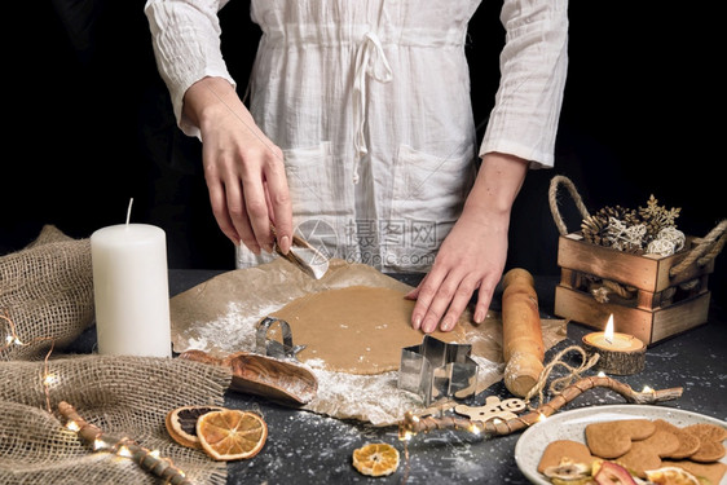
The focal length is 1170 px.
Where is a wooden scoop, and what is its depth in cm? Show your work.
Pixel: (264, 375)
Opposite edges: (181, 353), (317, 392)
Span in pixels = √((317 − 181)² + (392 − 353)²) = 141 px
Actual span ≈ 13.1 cm
Depth = focal length × actual span ÷ span in pixels = 1170 × 13.1 ÷ 141 = 108.7 cm
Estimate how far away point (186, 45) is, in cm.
136.5
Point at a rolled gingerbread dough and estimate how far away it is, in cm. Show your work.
Pixel: (356, 327)
Opposite edges: (271, 330), (462, 335)
Span in pixels = √((462 − 271)² + (335 − 330)²) = 191 px
Actual span ≈ 20.4 cm
Depth = focal length × actual span ÷ span in pixels = 1170 × 20.4 ÷ 191 = 125.0 cm
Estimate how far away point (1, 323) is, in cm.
115.0
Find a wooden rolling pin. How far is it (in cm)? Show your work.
Pixel: (521, 333)
Opposite edges: (518, 268), (523, 396)
Span in pixels = √((523 − 518)² + (396 − 268)²) = 128 px
Actual span ≈ 12.8 cm
Depth = focal length × actual span ÷ span in pixels = 1170 × 12.8 ÷ 128 = 117.0 cm
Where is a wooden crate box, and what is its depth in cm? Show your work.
Pixel: (633, 287)
Opposite edges: (560, 277), (708, 304)
Span in pixels = √((708 − 560)² + (304 − 277)²) = 150 px
Actual span ≈ 15.8 cm
Depth = focal length × actual span ÷ span in pixels = 1170 × 15.8 ÷ 150 = 123.2 cm
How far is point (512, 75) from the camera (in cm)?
142.6
